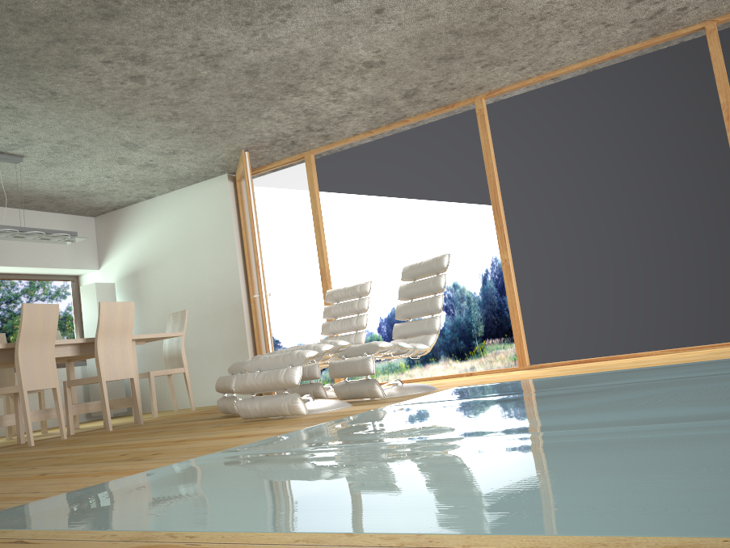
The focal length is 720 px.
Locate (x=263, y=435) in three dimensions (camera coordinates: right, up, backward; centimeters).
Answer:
(-49, -77, -342)

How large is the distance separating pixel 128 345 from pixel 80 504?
406 centimetres

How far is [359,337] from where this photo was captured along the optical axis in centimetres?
628

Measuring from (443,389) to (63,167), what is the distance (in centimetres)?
422

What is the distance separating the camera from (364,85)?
5.76m

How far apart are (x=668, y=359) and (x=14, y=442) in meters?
5.07

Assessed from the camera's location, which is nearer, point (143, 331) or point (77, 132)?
point (77, 132)

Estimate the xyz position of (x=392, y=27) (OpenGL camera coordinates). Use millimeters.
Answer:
(184, 1658, -4796)

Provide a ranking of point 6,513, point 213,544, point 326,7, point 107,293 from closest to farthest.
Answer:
point 213,544 < point 6,513 < point 326,7 < point 107,293

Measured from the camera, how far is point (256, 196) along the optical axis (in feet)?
78.8

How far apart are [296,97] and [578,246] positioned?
2620mm

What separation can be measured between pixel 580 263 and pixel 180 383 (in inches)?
178

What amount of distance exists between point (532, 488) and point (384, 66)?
14.7 ft

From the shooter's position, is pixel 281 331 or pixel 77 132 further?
pixel 281 331

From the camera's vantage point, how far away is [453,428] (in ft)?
8.64

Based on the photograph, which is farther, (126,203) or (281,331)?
(281,331)

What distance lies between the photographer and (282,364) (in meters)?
4.42

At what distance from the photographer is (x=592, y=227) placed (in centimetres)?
590

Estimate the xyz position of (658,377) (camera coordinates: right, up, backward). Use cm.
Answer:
(145, -51, -359)

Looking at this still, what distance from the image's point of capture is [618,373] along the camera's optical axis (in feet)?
14.1

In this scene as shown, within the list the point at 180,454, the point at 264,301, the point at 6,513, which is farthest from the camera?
the point at 264,301

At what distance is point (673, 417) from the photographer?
2.17 meters

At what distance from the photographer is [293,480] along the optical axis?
1945 millimetres
